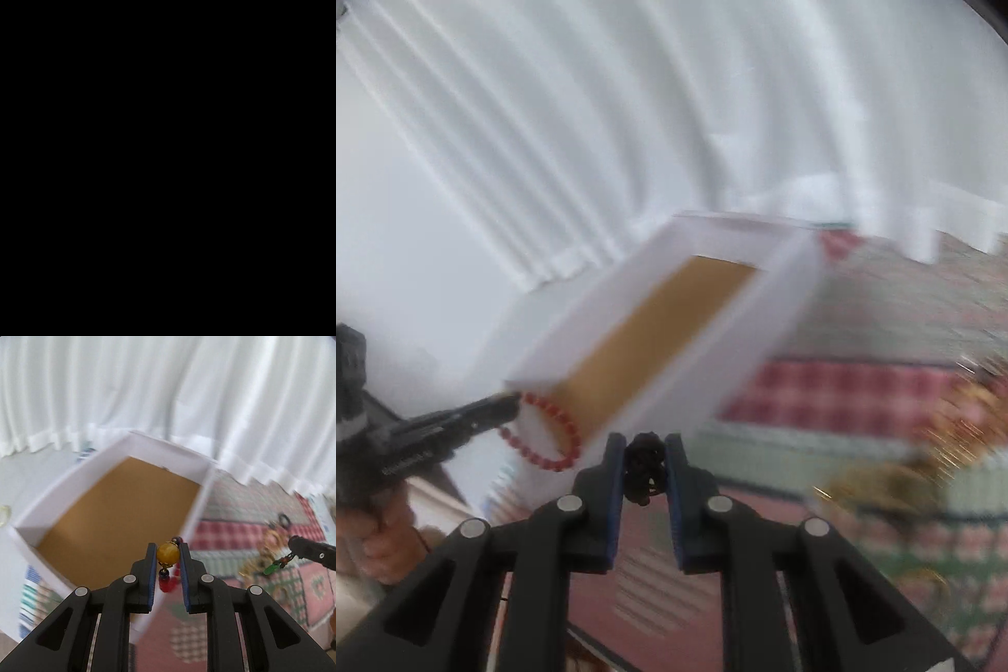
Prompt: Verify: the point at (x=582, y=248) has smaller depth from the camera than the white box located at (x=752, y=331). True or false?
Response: False.

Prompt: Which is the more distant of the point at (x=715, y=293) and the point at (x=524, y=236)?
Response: The point at (x=524, y=236).

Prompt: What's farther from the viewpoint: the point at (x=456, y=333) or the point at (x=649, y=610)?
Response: The point at (x=456, y=333).

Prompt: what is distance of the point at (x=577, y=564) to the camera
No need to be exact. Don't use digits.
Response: Fifty-eight millimetres.

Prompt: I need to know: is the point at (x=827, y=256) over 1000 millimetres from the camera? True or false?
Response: False.

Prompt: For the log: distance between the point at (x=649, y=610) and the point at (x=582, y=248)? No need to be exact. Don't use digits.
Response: Eight hundred thirty-nine millimetres.

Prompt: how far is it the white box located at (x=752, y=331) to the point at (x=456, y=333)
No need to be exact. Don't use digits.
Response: Nine hundred eighty-one millimetres.

